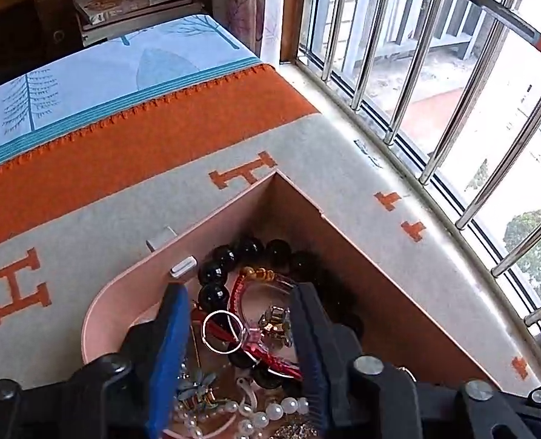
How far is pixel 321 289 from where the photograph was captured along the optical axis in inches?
7.89

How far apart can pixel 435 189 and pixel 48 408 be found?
0.751m

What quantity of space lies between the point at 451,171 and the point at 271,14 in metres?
0.456

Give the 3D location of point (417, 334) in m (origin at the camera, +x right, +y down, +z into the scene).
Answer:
(0.075, 0.058, 0.171)

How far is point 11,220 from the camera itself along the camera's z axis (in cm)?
21.9

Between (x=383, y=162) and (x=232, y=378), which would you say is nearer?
(x=232, y=378)

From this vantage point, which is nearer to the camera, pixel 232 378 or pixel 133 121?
pixel 232 378

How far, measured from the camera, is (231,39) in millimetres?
357

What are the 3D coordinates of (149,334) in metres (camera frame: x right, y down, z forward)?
(-0.032, 0.031, 0.093)

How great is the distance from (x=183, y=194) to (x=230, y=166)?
39 mm

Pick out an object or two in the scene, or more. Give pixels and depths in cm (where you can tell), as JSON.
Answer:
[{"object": "barred window", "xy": [479, 33]}, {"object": "thin silver ring", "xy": [208, 329]}, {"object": "red bangle", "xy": [244, 292]}, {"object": "open pink box", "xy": [128, 281], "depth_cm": 16.1}, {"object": "black bead bracelet", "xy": [240, 254]}]

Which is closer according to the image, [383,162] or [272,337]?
[272,337]

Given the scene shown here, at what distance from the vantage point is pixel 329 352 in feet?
0.279

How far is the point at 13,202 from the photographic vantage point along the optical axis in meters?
0.227

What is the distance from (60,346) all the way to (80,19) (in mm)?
719

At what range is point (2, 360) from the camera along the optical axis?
0.168 metres

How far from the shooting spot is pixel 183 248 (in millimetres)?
178

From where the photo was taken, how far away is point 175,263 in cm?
18.2
